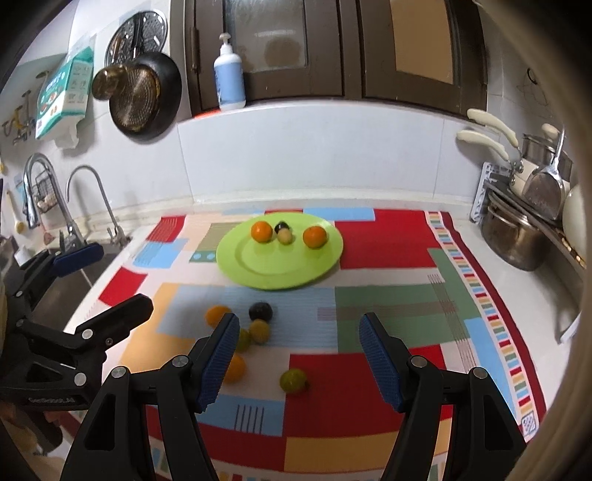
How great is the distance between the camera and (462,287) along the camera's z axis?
0.998ft

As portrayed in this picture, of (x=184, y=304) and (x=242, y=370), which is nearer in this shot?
(x=242, y=370)

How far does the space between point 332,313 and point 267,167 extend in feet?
1.099

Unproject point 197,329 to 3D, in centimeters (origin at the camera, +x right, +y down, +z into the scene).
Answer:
(-13.9, 10.1, 27.5)

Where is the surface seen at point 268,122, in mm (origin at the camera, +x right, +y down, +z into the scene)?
(-63, -266, 401)

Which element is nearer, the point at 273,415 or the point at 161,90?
the point at 273,415

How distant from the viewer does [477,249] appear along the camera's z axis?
37.9 cm

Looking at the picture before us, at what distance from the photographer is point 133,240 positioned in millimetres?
487

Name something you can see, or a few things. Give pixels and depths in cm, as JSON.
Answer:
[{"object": "orange", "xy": [237, 368], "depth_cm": 21.0}]

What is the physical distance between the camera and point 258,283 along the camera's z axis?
320 millimetres

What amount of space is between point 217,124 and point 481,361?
614 millimetres

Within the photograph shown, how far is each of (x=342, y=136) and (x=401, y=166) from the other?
147 millimetres

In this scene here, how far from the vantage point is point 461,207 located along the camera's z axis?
45.9cm

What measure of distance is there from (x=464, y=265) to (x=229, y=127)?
540 mm

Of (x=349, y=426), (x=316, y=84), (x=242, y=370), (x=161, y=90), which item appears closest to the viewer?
(x=349, y=426)

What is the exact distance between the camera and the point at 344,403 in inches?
7.63

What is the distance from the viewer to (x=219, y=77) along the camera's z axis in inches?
13.40

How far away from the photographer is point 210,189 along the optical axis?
1.638 ft
